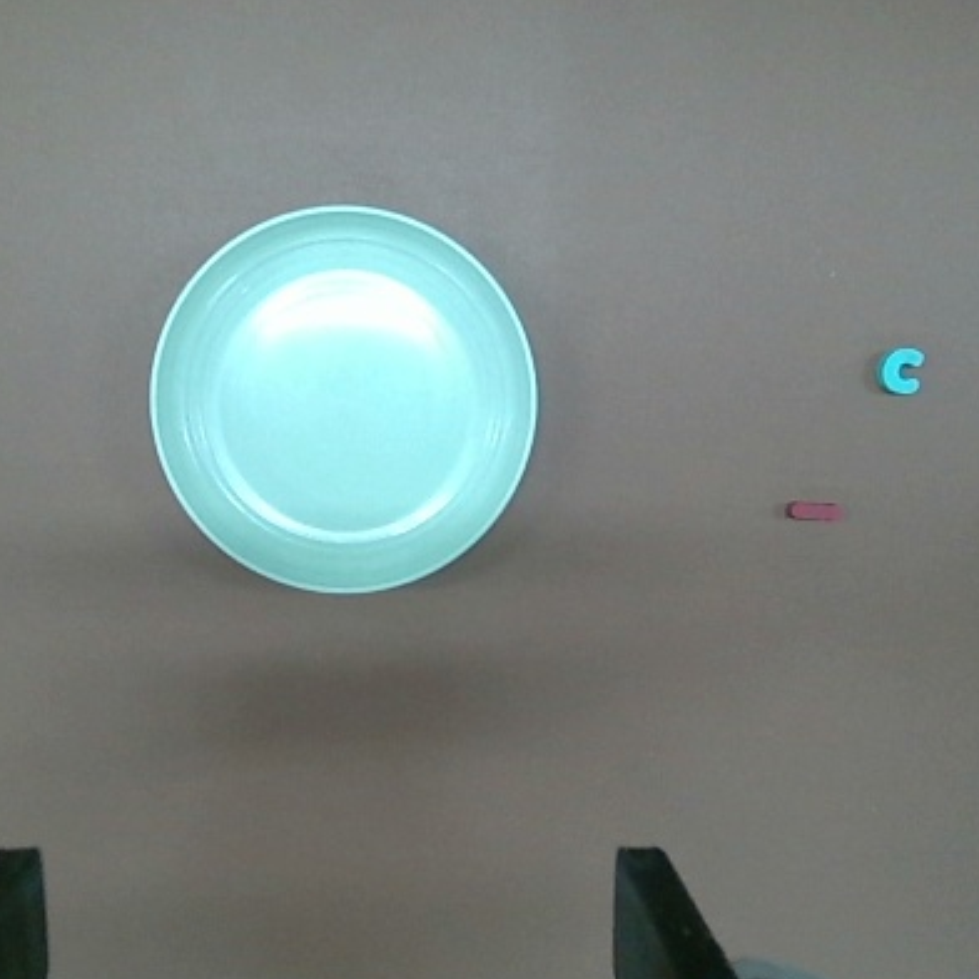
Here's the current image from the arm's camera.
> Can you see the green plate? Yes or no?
Yes
